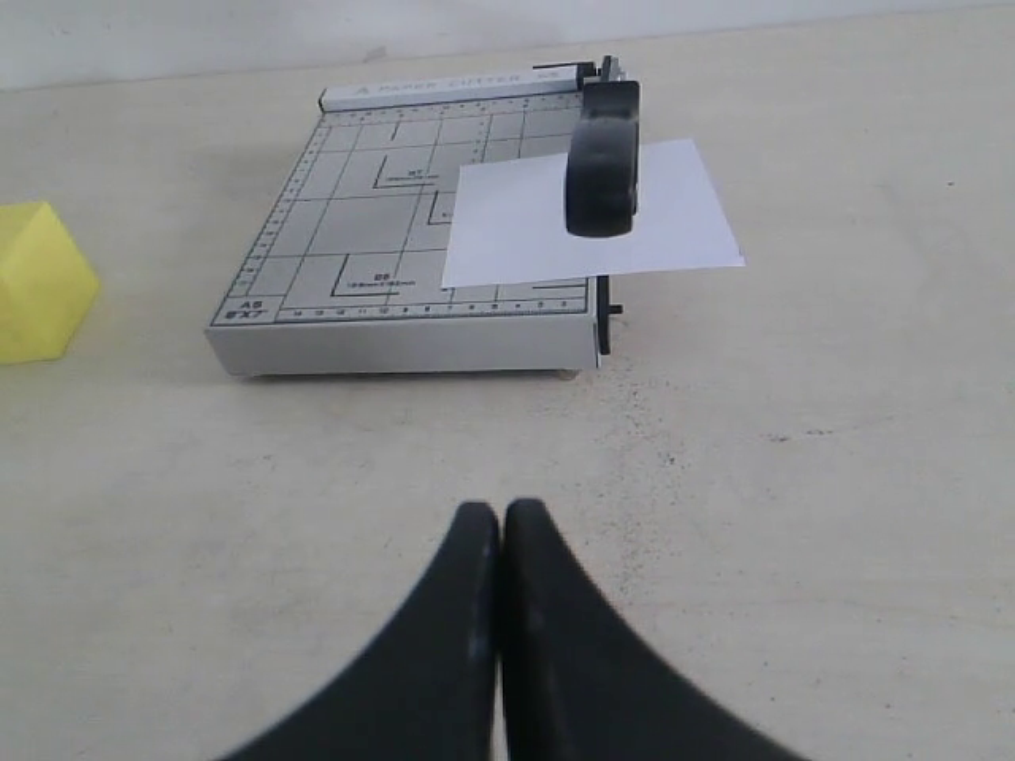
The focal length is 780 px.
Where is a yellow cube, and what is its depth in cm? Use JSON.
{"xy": [48, 281], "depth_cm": 41.1}
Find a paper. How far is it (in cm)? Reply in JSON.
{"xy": [509, 237], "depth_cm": 37.5}
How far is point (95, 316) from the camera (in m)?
0.439
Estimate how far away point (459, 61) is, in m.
0.623
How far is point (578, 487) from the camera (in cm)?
31.1
